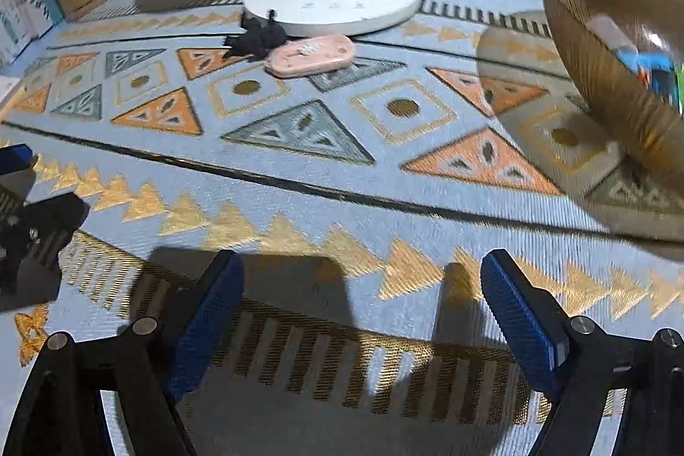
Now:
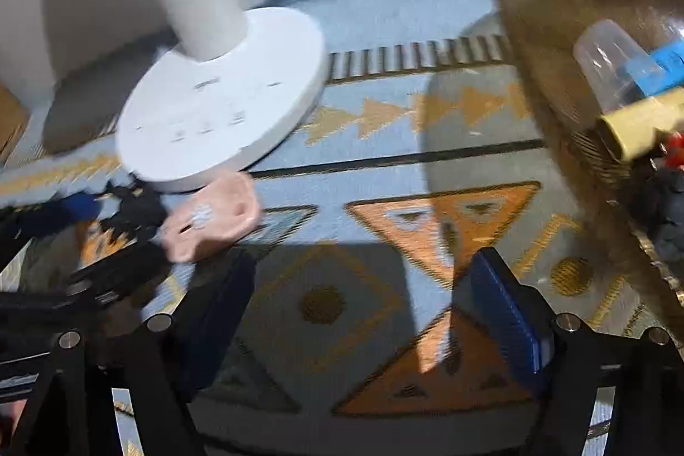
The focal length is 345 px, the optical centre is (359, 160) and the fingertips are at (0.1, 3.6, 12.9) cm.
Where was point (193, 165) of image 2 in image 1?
[320, 20]
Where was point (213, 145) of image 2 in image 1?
[338, 14]
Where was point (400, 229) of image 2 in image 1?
[460, 85]
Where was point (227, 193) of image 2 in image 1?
[333, 42]
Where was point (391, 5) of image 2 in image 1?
out of view
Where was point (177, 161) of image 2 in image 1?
[305, 16]
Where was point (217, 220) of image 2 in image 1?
[323, 52]
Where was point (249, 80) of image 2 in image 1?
out of view
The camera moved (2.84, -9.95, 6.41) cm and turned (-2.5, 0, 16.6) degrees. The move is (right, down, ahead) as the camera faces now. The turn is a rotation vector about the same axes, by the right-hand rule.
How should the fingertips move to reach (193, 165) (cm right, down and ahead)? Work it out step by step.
In image 1: (320, 20)
Lens distortion: too large to triangulate
Estimated depth ≈ 16.0 cm
Right of the camera ≈ -8.4 cm
Down from the camera ≈ 0.2 cm
Offset = (right, down, depth) − fingertips = (-8.4, 0.2, 16.0) − (0.1, 3.6, 12.9) = (-8.5, -3.4, 3.1) cm
Between the fingers? no
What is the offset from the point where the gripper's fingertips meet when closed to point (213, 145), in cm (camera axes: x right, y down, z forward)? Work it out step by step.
In image 1: (338, 14)
Lens distortion: too large to triangulate
Estimated depth ≈ 16.4 cm
Right of the camera ≈ -7.4 cm
Down from the camera ≈ -0.7 cm
Offset = (right, down, depth) − fingertips = (-7.4, -0.7, 16.4) − (0.1, 3.6, 12.9) = (-7.5, -4.3, 3.5) cm
Between the fingers? no
